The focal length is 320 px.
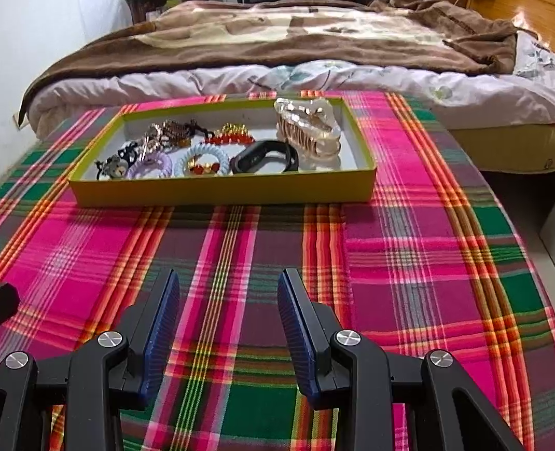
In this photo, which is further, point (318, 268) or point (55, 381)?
point (318, 268)

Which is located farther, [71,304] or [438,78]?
[438,78]

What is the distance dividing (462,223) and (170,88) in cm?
68.1

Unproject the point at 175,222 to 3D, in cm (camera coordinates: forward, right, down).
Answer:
(25.6, -8.5, -0.2)

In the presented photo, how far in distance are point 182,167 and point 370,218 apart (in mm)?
184

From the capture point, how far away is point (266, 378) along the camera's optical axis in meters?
0.165

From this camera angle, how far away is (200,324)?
0.623ft

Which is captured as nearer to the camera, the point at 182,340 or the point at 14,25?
the point at 182,340

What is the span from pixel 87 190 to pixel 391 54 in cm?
90.9

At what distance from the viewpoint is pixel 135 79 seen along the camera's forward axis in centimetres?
68.3

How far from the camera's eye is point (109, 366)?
0.220 feet

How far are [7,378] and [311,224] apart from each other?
22.4cm

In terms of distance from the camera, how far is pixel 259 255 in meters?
0.231

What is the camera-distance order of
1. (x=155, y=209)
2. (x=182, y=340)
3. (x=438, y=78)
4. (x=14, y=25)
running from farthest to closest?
(x=14, y=25)
(x=438, y=78)
(x=155, y=209)
(x=182, y=340)

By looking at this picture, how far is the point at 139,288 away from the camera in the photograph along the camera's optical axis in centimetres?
20.9

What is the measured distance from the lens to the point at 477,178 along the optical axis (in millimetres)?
288

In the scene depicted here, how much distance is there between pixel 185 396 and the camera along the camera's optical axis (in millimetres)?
155

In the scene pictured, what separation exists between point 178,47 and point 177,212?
0.841 m

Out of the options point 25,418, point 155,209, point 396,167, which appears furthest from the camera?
point 396,167

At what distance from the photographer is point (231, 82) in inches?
26.20

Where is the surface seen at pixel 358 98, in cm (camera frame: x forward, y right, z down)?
(42.6, 12.2, -17.9)

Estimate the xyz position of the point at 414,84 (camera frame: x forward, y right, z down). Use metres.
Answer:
(0.644, 0.332, -0.314)

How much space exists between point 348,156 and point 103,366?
294mm
